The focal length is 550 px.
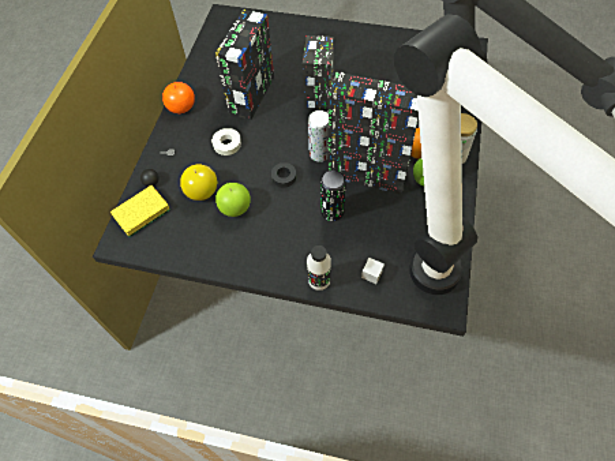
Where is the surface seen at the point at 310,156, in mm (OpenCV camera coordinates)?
(7, -182, 1349)

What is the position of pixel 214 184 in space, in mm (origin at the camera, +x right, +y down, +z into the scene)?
(-213, -105, 1268)

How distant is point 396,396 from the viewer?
182.1cm

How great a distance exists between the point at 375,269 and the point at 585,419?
107.2 cm

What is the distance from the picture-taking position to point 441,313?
1153 mm

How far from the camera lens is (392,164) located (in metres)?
1.206

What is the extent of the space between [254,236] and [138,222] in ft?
0.861

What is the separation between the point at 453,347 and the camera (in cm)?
189.3

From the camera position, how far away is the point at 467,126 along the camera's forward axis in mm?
1232

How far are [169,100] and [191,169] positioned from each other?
24.2 centimetres

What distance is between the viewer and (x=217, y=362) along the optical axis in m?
1.891

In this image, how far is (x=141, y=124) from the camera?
1666 mm

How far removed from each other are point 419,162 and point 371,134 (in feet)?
0.605

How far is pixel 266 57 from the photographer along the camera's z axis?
4.555ft

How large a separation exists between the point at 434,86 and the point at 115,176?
43.30 inches

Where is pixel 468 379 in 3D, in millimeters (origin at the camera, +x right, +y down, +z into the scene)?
(524, 484, 1840)

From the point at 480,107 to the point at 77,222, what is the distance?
1.091m

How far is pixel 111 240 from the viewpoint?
49.51 inches
